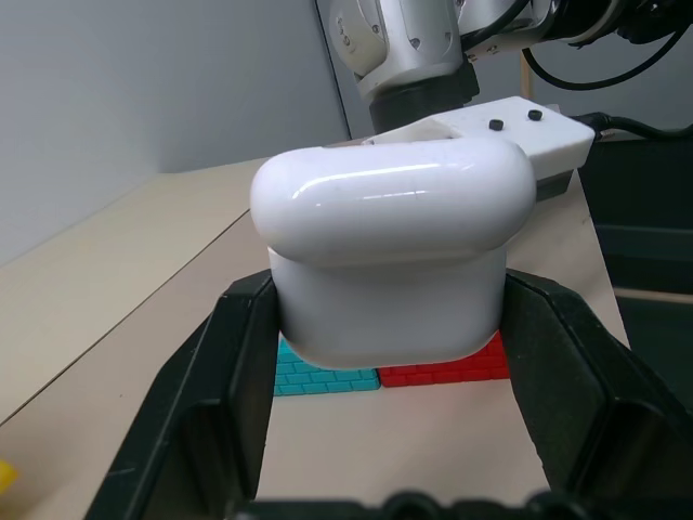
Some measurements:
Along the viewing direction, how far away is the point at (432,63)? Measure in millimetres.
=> approximately 241 mm
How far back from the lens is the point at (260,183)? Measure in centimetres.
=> approximately 7.5 cm
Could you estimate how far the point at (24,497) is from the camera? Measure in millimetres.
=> approximately 226 mm
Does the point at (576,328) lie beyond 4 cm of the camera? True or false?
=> true
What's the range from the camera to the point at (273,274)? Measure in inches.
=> approximately 3.5 in
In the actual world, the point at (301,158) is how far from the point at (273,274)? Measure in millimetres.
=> approximately 26 mm
